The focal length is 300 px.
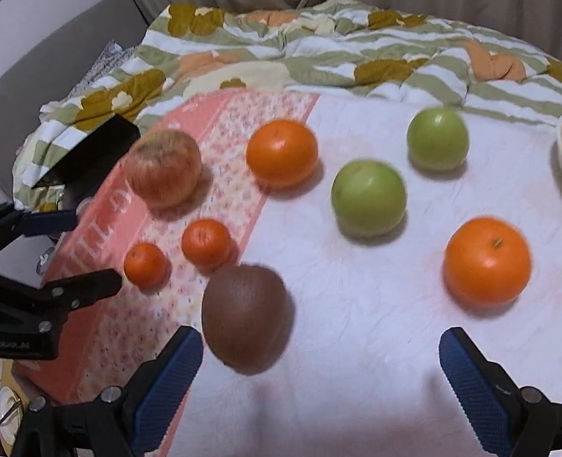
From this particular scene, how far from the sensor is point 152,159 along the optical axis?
223mm

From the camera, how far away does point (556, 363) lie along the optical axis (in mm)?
120

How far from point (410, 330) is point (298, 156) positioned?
14.4 cm

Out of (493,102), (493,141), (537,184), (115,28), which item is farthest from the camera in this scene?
(115,28)

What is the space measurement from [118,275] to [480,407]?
19.5 cm

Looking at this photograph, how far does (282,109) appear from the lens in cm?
31.7

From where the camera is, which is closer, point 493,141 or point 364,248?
point 364,248

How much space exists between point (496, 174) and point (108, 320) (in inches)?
14.15

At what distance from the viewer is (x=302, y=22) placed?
0.872m

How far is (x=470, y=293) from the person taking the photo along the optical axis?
0.144m

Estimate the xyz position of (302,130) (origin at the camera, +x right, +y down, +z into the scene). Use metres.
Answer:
(0.015, -0.075, 0.223)

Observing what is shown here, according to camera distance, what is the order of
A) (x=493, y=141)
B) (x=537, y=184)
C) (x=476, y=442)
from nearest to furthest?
1. (x=476, y=442)
2. (x=537, y=184)
3. (x=493, y=141)

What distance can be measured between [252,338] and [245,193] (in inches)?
5.35

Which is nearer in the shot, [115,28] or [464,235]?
[464,235]

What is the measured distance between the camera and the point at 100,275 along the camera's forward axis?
0.512 feet

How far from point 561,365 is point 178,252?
0.995 feet

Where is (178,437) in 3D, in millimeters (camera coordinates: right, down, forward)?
(-73, 135, 156)

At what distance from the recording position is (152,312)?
0.700ft

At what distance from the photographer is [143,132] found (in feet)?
2.470

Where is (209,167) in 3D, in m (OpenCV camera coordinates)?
(-0.071, -0.060, 0.287)

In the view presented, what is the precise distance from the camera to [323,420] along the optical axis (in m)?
0.147

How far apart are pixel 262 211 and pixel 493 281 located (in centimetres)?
17.5

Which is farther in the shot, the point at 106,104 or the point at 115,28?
the point at 115,28
